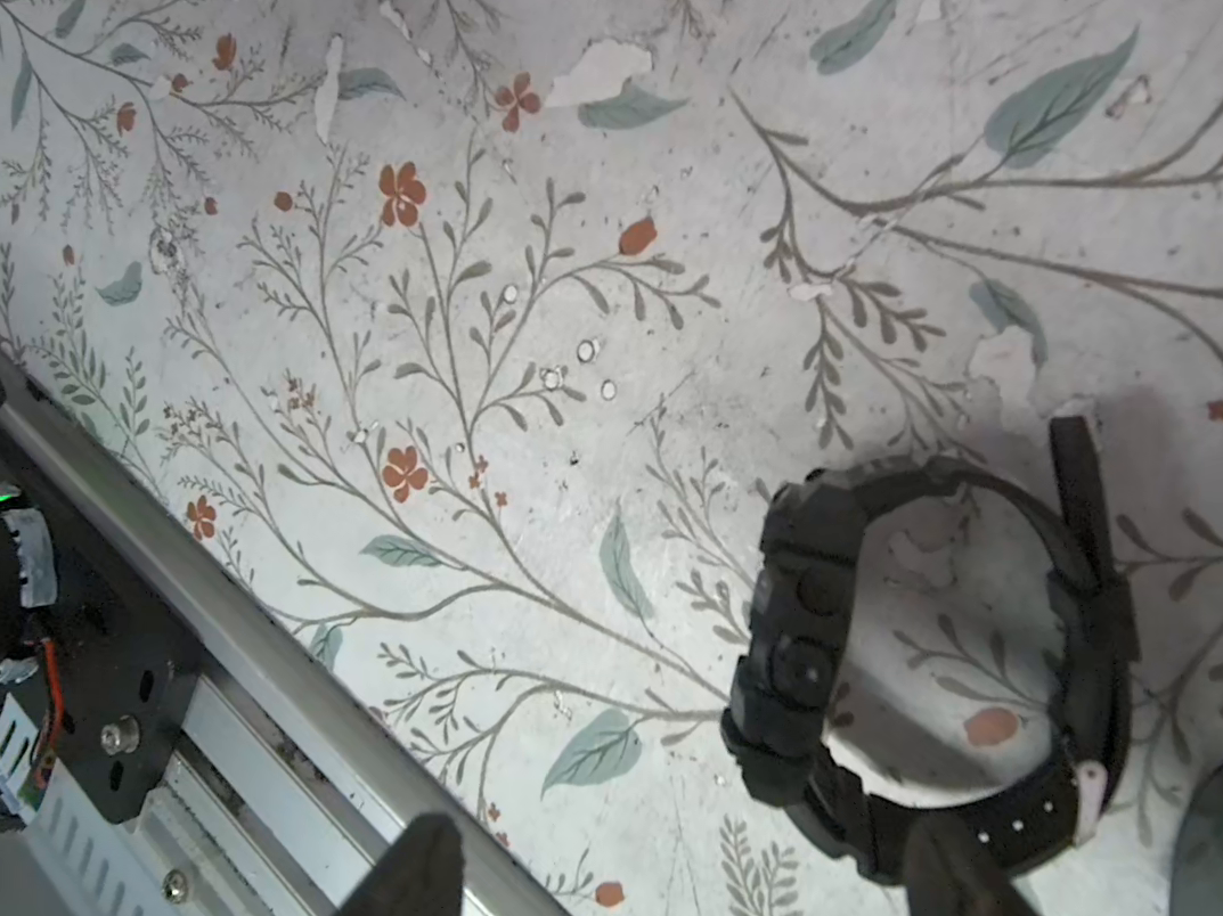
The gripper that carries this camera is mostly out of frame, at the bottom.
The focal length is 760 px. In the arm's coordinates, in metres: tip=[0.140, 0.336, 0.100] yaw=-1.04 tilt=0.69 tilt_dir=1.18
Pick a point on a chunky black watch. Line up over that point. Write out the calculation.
Chunky black watch: at (1038, 815)
Going straight down, the gripper lands at: (789, 765)
Offset right in the image: about 0.036 m
Offset up in the image: about -0.011 m
Image right, in the arm's axes = (cos(yaw), sin(yaw)) = (cos(-1.04), sin(-1.04)) = (0.506, -0.862)
Image up, in the arm's axes = (-sin(yaw), cos(yaw)) = (0.862, 0.506)
Move = offset right * image right + offset up * image up = 0.036 * (0.506, -0.862) + (-0.011) * (0.862, 0.506) = (0.009, -0.037) m
Target = tip + move = (0.140, 0.336) + (0.009, -0.037) = (0.149, 0.299) m
Length of the move = sqrt(0.009^2 + (-0.037)^2) = 0.038 m
Lined up before moving (within 0.02 m)? 0.038 >= 0.02, so no
